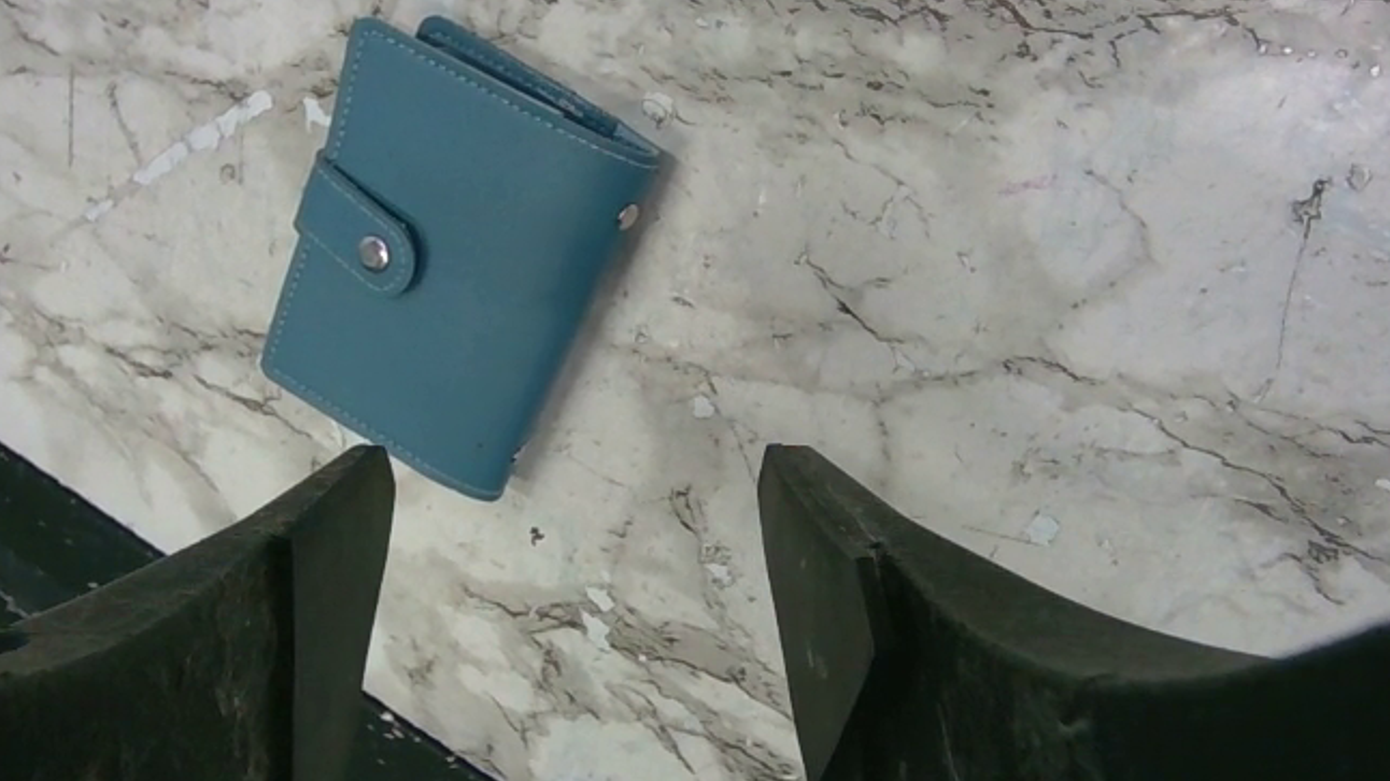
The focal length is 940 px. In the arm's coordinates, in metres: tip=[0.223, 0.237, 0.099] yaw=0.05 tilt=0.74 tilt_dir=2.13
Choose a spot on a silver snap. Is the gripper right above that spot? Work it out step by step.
Silver snap: at (375, 257)
Going straight down, the gripper lands at: (734, 343)
Error right in the picture: about -0.084 m
Error up in the picture: about 0.019 m
Picture right, in the arm's axes = (cos(yaw), sin(yaw)) = (cos(0.05), sin(0.05)) = (0.999, 0.050)
Picture up, in the arm's axes = (-sin(yaw), cos(yaw)) = (-0.050, 0.999)
Move = error right * picture right + error up * picture up = -0.084 * (0.999, 0.050) + 0.019 * (-0.050, 0.999) = (-0.085, 0.015) m
Target = tip + move = (0.223, 0.237) + (-0.085, 0.015) = (0.138, 0.252) m
Length of the move = sqrt((-0.085)^2 + 0.015^2) = 0.086 m
Lined up (within 0.02 m)? 0.086 >= 0.02, so no
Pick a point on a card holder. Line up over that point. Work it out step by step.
Card holder: at (476, 186)
Going straight down, the gripper lands at: (734, 343)
Error right in the picture: about -0.057 m
Error up in the picture: about 0.037 m
Picture right, in the arm's axes = (cos(yaw), sin(yaw)) = (cos(0.05), sin(0.05)) = (0.999, 0.050)
Picture up, in the arm's axes = (-sin(yaw), cos(yaw)) = (-0.050, 0.999)
Move = error right * picture right + error up * picture up = -0.057 * (0.999, 0.050) + 0.037 * (-0.050, 0.999) = (-0.059, 0.034) m
Target = tip + move = (0.223, 0.237) + (-0.059, 0.034) = (0.164, 0.271) m
Length of the move = sqrt((-0.059)^2 + 0.034^2) = 0.068 m
Lined up before the move (within 0.02 m)? 0.068 >= 0.02, so no
